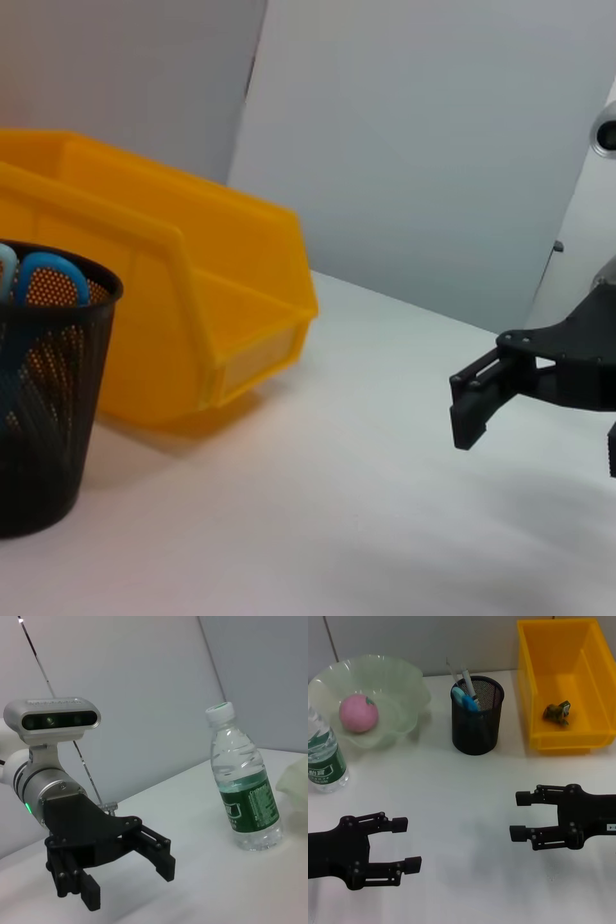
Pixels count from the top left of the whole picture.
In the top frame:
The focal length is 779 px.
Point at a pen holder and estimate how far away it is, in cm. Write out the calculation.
Position in the image: (52, 387)
Edges: (61, 251), (61, 519)
Span in pixels = 519 − 251 = 268 px
True span ≈ 11.9 cm
Distance = focal length × true span / span in pixels = 779 × 11.9 / 268 = 34.6 cm
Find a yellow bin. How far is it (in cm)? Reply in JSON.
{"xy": [194, 310], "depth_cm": 40.3}
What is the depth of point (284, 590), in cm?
34.7
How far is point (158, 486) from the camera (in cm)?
39.5
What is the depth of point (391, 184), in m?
0.916
